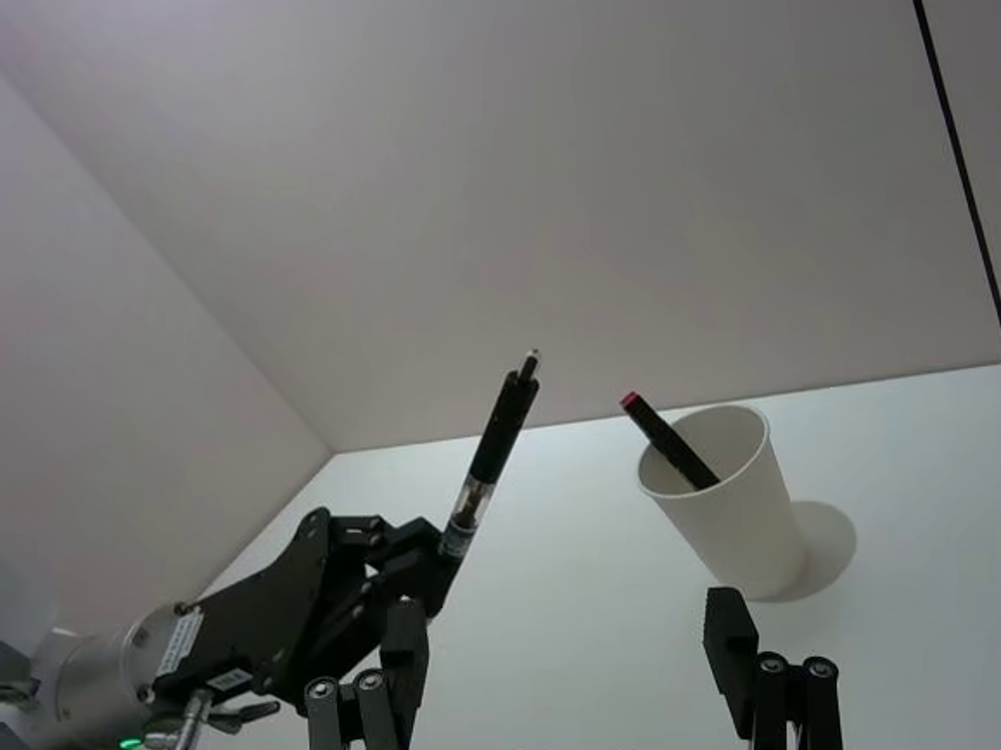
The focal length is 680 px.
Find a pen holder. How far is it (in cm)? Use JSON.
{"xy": [735, 522], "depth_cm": 40.5}
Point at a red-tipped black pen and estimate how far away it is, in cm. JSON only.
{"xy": [663, 436], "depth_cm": 44.6}
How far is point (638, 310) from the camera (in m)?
0.64
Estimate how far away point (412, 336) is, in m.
0.81
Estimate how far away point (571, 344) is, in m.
0.71
